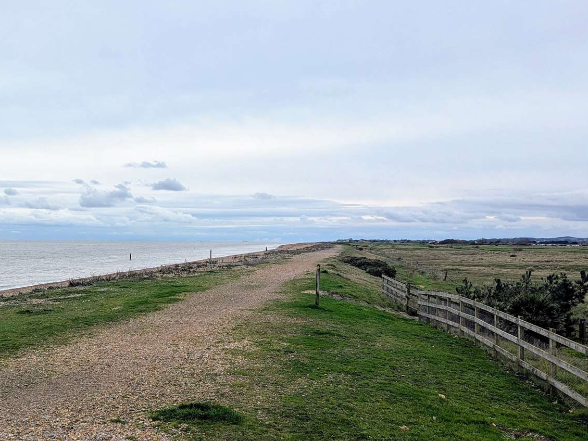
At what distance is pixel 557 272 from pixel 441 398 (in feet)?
173

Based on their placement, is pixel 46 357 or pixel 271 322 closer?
pixel 46 357

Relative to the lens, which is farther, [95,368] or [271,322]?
[271,322]

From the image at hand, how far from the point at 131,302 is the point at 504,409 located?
54.0 feet

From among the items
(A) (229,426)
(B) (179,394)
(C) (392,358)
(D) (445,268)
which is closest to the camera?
(A) (229,426)

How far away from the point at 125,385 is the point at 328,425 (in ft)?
14.0

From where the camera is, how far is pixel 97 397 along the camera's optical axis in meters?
8.68

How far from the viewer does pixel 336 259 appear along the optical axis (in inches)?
2140

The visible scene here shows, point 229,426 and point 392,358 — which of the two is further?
point 392,358

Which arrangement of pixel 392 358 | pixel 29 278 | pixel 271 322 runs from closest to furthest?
1. pixel 392 358
2. pixel 271 322
3. pixel 29 278

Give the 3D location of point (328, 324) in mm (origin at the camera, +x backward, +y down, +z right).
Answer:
(-16989, 3608, 1155)

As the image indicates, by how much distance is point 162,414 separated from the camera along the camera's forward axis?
7.83 meters

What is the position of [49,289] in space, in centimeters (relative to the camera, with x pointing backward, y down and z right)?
(-2880, 425, -1500)

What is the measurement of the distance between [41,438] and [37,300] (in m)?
18.7

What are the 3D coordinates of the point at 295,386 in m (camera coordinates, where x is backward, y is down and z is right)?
(-9.81, 3.33, 0.00)

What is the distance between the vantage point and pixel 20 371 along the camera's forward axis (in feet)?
34.3

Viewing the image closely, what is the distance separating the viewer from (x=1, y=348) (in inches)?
498

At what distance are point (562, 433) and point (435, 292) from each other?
36.2 feet

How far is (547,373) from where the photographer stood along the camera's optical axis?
36.7 ft

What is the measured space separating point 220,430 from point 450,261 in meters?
71.5

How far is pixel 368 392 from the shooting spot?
966cm

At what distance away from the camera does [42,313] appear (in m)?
18.9

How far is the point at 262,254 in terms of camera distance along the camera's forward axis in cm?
7741
